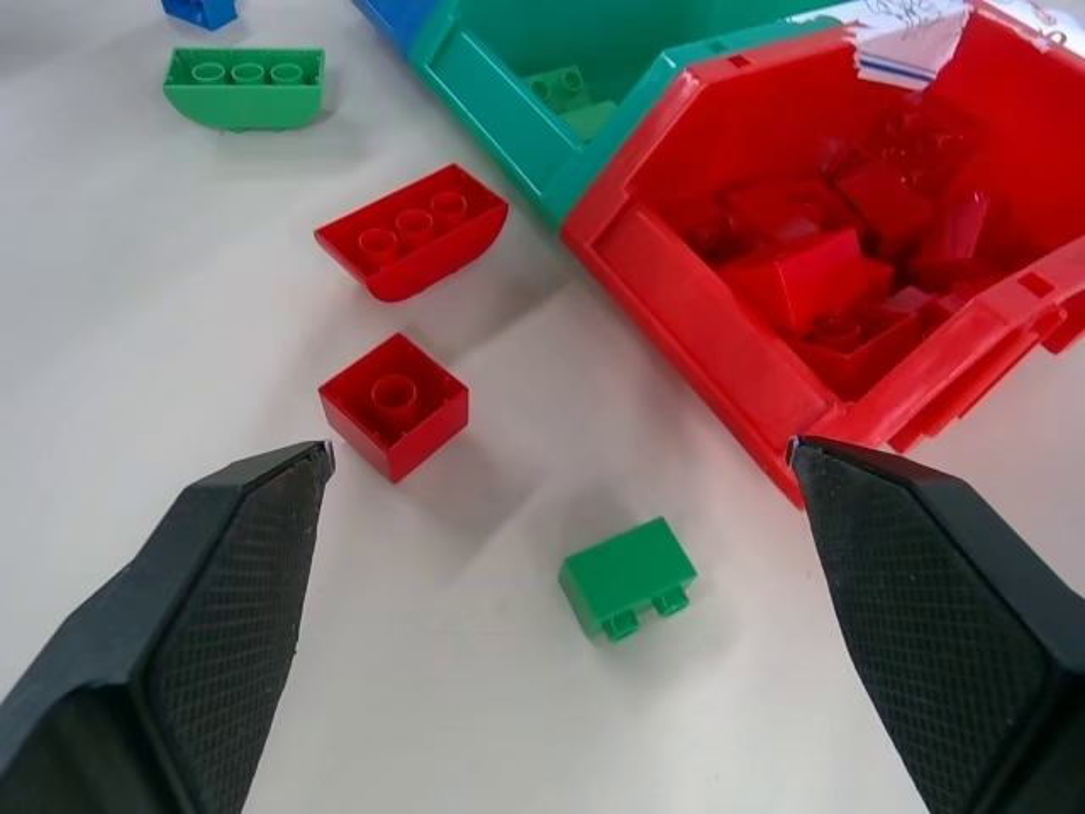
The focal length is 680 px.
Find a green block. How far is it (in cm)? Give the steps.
Pixel: (228, 89)
Edges: (165, 88), (322, 90)
Size in the image = sqrt((322 - 165)**2 + (90 - 88)**2) = 157 px
Actual size ~ 5.5 cm
Depth = focal length * actual size / size in the image = 680 * 5.5 / 157 = 23.8 cm
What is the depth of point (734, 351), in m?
0.192
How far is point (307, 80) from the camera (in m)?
0.269
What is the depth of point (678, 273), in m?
0.201
